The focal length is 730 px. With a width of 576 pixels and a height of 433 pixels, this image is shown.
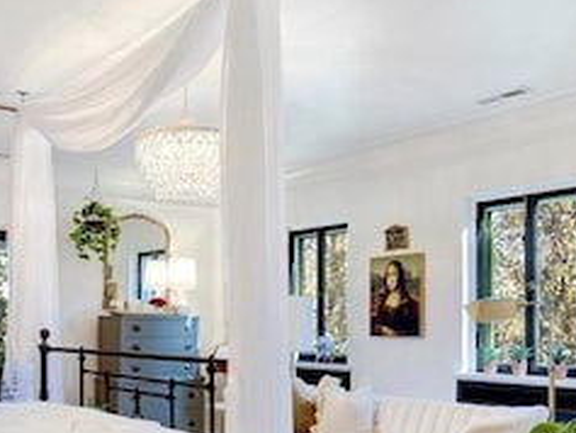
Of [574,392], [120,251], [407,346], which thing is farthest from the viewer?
[120,251]

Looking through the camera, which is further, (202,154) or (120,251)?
(120,251)

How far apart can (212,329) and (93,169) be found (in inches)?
84.6

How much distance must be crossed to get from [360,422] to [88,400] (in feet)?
9.38

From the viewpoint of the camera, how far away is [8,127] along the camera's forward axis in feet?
16.9

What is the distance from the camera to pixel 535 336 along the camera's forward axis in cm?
520

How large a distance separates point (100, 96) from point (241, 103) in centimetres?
107

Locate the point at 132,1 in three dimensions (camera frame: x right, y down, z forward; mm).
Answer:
(-689, -920, 3286)

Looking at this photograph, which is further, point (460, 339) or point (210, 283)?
point (210, 283)

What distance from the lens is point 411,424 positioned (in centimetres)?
432

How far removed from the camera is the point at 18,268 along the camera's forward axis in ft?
13.2

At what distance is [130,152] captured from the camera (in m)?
5.78

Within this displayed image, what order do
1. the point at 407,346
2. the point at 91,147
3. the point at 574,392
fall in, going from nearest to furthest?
1. the point at 91,147
2. the point at 574,392
3. the point at 407,346

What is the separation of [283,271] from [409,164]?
353 cm

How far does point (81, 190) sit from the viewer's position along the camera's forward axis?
6726mm

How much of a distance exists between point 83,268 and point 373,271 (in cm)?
267

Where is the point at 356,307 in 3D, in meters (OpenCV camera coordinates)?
(0.56, 0.79, 6.27)

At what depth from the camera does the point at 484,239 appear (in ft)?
18.4

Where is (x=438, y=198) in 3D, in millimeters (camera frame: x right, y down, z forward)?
(1115, -110, 5736)

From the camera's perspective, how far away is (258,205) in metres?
2.56

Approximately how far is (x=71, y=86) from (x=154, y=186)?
0.68m

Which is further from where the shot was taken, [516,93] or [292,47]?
[516,93]

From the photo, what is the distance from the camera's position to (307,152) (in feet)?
20.5
